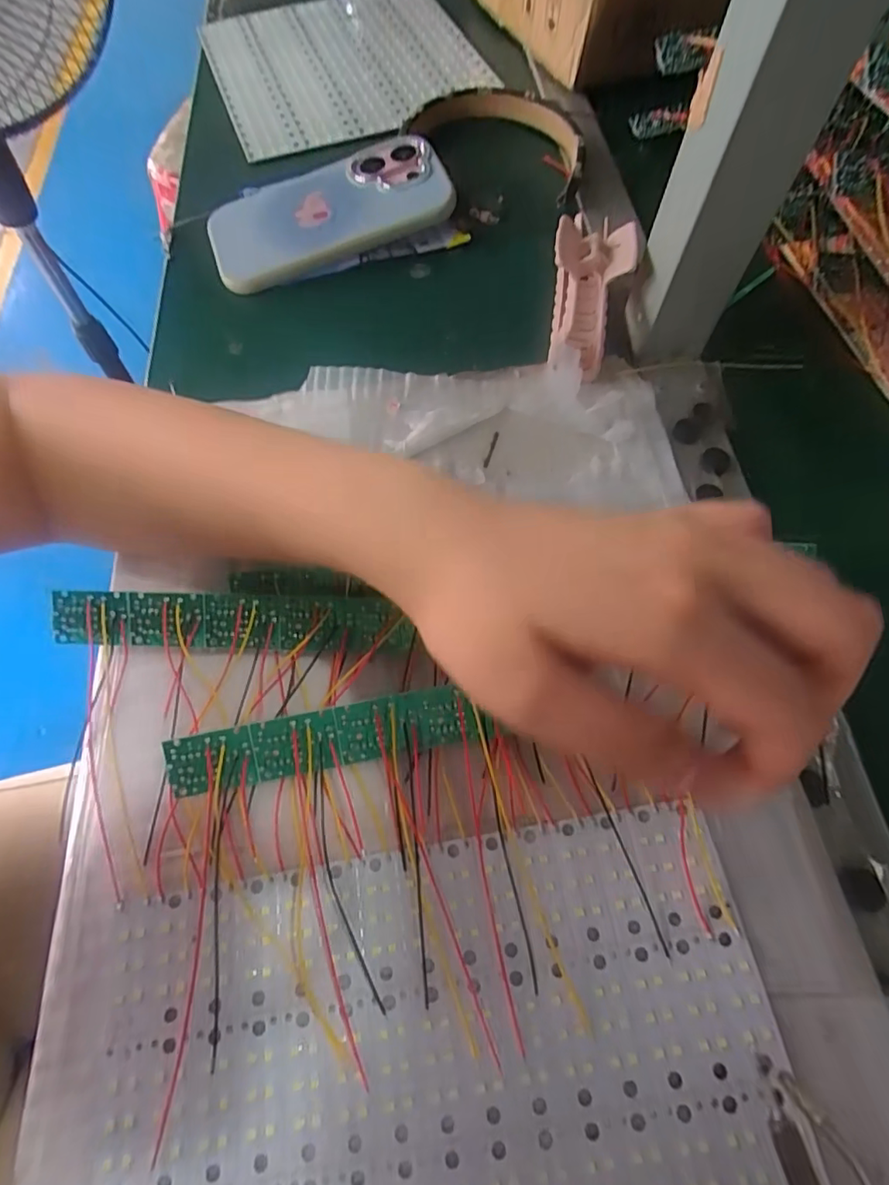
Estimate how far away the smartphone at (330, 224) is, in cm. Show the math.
Opposite edges: (214, 261), (445, 172)
True size across the line of sight ≈ 17.2 cm
Apparent size = √((445 - 214)² + (261 - 172)²) = 248 px
Focal length ≈ 530 px
Distance = focal length × true size / apparent size = 530 × 17.2 / 248 = 36.8 cm
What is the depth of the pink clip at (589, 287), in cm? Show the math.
Opposite edges: (605, 220), (586, 381)
True size across the line of sight ≈ 9.5 cm
Apparent size = √((605 - 586)² + (381 - 220)²) = 162 px
Distance = focal length × true size / apparent size = 530 × 9.5 / 162 = 31.1 cm
